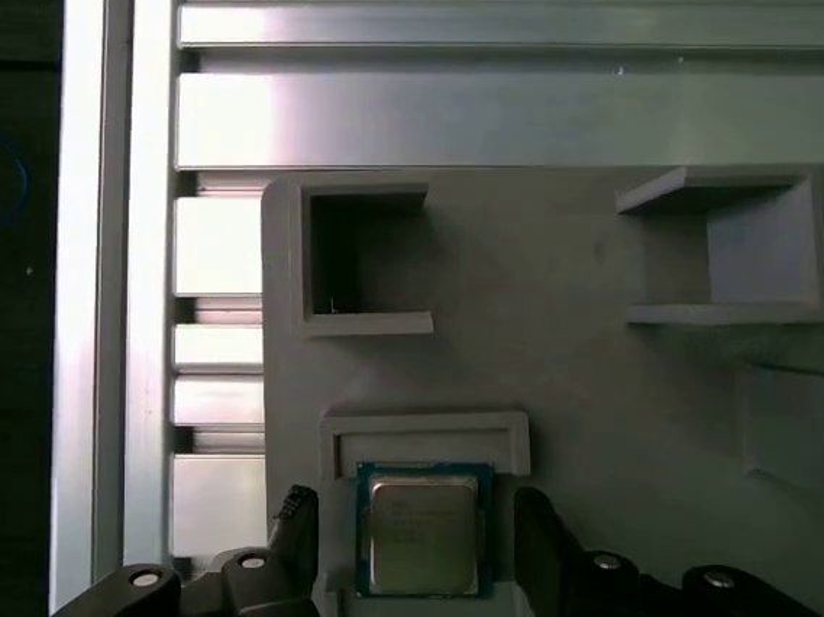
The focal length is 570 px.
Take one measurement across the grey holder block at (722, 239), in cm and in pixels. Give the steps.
Actual size ≈ 3.7 cm
Opposite edges: (721, 169), (725, 324)
Size in pixels = √((725 - 721)² + (324 - 169)²) = 155 px
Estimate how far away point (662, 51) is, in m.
0.184
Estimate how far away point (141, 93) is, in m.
0.182
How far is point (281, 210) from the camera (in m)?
0.174
